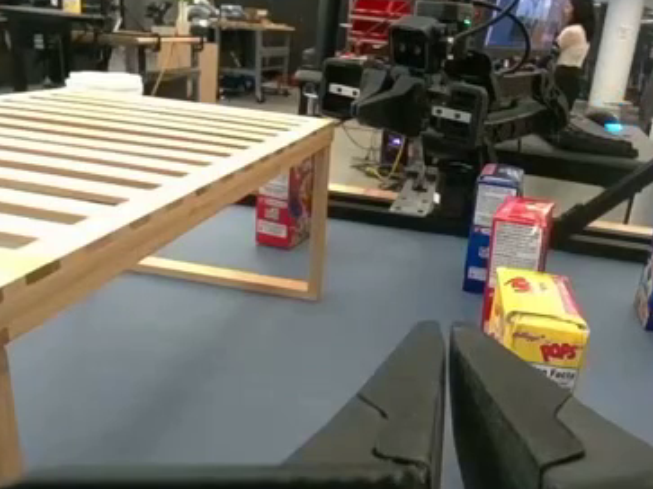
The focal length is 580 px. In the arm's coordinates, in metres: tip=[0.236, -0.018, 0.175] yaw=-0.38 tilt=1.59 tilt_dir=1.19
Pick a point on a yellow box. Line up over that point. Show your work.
Yellow box: pixel (538, 326)
Going straight down, the gripper lands: below the image
Error right in the image ≈ 0.067 m
Error up in the image ≈ 0.152 m
Image right, in the arm's axes = (cos(yaw), sin(yaw)) = (cos(-0.38), sin(-0.38)) = (0.929, -0.371)
Image up, in the arm's axes = (-sin(yaw), cos(yaw)) = (0.371, 0.929)
Move = error right × image right + error up × image up = 0.067 × (0.929, -0.371) + 0.152 × (0.371, 0.929) = (0.119, 0.116) m
Target = tip + move = (0.236, -0.018) + (0.119, 0.116) = (0.355, 0.098) m
Distance to move = √(0.119² + 0.116²) = 0.166 m
Lined up before moving (within 0.02 m)? 0.166 ≥ 0.02, so no
